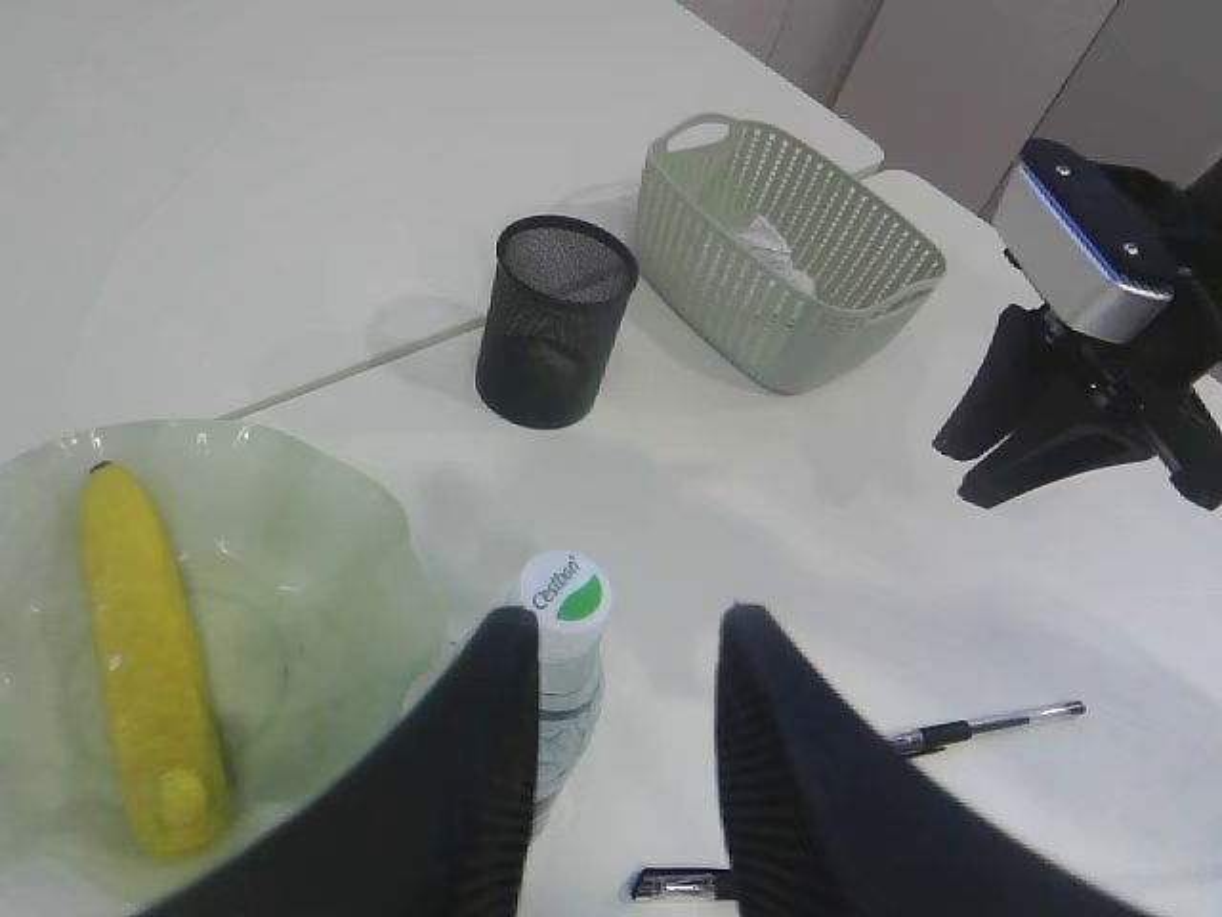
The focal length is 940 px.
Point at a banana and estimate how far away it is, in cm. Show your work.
Location: (144, 660)
Endpoints: (119, 464), (185, 858)
Span in the image = sqrt((185 - 119)^2 + (858 - 464)^2) = 399 px
True span ≈ 17.4 cm
Depth = focal length * true span / span in the image = 940 * 17.4 / 399 = 41.0 cm
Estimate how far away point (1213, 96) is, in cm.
161.6
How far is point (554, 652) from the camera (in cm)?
28.9
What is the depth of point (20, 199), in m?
0.611
